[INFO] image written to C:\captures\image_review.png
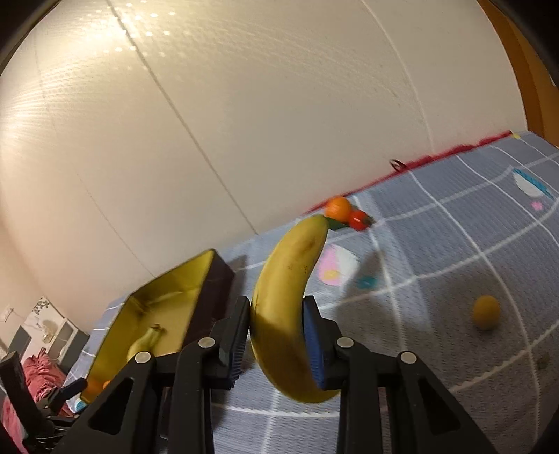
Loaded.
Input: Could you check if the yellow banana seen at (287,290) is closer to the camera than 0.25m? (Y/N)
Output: Y.
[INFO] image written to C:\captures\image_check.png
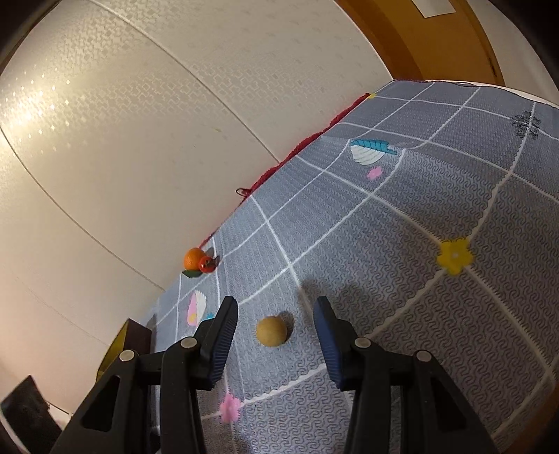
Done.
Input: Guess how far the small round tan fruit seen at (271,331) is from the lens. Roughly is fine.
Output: 0.15m.
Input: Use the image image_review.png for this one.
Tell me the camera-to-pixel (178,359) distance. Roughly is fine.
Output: 0.07m.
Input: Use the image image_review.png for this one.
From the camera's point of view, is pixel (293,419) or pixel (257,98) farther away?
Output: Pixel (257,98).
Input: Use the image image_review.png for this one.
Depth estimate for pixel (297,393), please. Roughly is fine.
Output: 0.09m.
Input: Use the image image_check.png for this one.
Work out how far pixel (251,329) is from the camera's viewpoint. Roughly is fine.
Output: 0.19m.
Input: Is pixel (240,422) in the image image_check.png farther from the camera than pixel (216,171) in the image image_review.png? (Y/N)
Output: N.
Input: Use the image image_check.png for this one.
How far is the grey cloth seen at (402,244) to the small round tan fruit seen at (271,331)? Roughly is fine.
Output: 0.12m.
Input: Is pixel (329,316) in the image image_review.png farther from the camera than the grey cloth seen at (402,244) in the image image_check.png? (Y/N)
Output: Y.
